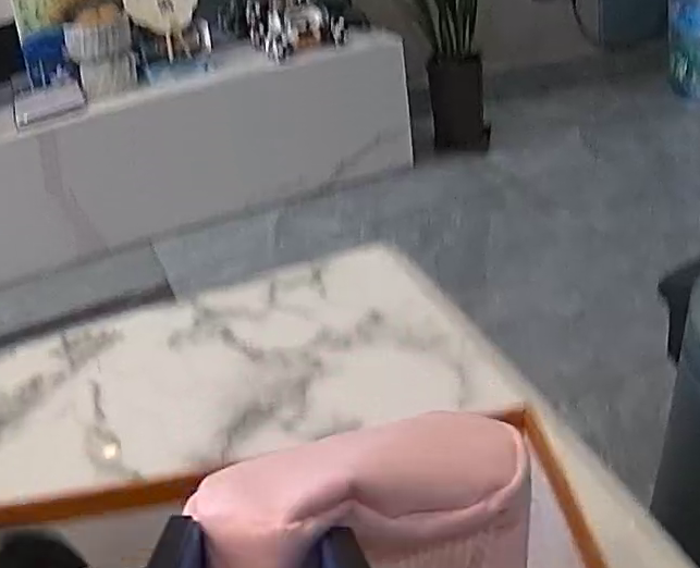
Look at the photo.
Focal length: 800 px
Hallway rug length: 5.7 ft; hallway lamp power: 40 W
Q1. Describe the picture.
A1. A soft pink item sits at an orange-brown-edged tray on a marble-patterned table, with a long white cabinet, a potted plant and a grey floor behind.

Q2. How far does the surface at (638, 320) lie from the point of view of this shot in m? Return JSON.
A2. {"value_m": 1.31}

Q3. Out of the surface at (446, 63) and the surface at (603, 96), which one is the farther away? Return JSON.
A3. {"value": "surface at (603, 96)"}

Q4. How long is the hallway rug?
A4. The hallway rug is 5.7 ft long.

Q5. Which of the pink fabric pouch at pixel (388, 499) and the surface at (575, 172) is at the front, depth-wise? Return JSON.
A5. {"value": "pink fabric pouch at pixel (388, 499)"}

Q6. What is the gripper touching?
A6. A soft pink item

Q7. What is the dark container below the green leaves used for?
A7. It is a planter, normally used for holding a growing plant.

